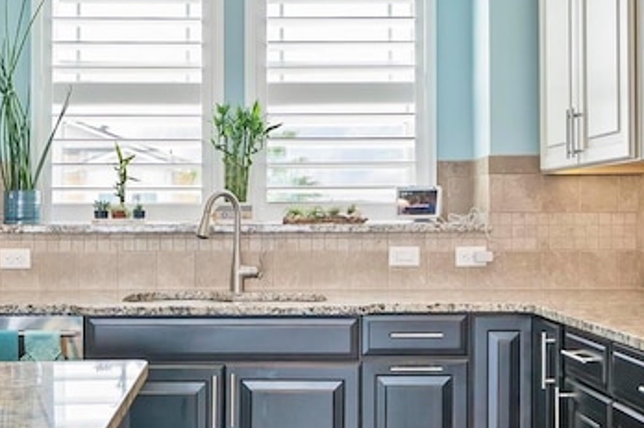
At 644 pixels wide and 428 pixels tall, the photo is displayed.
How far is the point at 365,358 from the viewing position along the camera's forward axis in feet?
10.4

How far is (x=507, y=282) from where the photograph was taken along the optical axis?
3.81 meters

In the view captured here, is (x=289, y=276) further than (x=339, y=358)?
Yes

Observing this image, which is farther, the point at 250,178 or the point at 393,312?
the point at 250,178

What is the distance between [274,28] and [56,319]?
1.66 meters

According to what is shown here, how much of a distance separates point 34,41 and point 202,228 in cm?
119

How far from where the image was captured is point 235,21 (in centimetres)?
397

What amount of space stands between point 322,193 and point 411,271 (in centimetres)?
53

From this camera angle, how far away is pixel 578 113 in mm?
3332

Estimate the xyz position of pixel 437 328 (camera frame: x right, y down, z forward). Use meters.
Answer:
(0.41, 0.41, 3.22)

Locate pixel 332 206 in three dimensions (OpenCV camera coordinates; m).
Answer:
(0.04, -0.03, 3.96)

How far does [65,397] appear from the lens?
152cm

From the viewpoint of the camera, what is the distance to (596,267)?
3.84 metres

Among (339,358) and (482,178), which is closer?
(339,358)

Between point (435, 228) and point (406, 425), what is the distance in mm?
927

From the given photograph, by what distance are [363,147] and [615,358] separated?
5.83 feet

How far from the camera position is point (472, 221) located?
3.85 metres

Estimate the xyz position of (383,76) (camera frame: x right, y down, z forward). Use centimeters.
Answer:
(27, -61, 404)

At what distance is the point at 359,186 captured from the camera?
4008 millimetres

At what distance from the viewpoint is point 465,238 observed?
12.5 feet

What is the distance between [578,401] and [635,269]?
1224 mm
